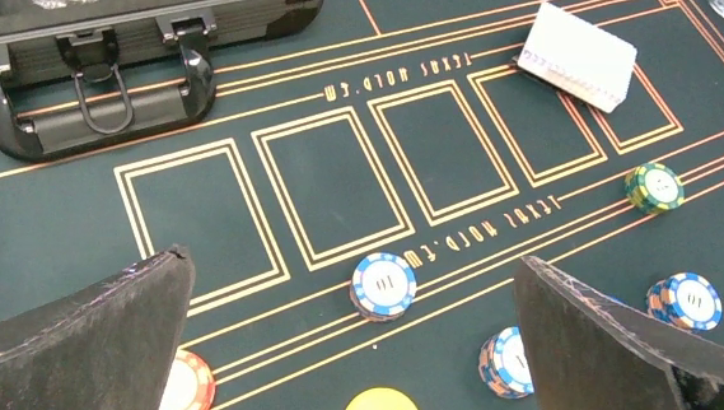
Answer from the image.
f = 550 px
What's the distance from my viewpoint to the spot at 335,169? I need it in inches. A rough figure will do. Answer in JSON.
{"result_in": 15}

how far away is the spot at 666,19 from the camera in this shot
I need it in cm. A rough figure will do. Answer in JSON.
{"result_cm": 53}

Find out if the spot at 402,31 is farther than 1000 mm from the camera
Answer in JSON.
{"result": false}

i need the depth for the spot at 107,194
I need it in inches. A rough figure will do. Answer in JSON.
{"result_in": 14}

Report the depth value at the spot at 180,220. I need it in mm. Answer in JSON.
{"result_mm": 347}

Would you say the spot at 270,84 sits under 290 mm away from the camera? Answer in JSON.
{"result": false}

